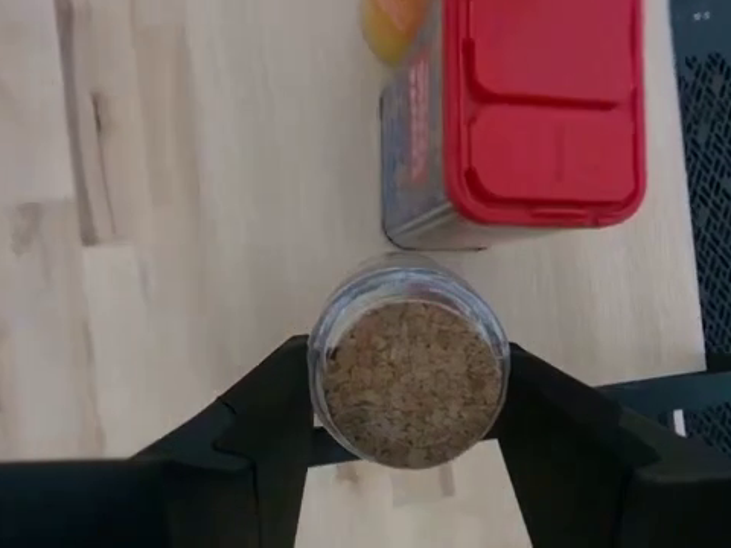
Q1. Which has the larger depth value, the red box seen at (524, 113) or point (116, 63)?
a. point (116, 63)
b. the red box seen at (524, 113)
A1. a

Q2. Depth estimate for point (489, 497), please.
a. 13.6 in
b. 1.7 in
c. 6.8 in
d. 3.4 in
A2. a

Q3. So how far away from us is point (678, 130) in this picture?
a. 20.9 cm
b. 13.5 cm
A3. a

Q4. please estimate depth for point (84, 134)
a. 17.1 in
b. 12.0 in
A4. b

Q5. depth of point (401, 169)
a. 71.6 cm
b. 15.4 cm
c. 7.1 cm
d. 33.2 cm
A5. b

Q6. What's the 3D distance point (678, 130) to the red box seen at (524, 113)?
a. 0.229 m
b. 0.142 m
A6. b

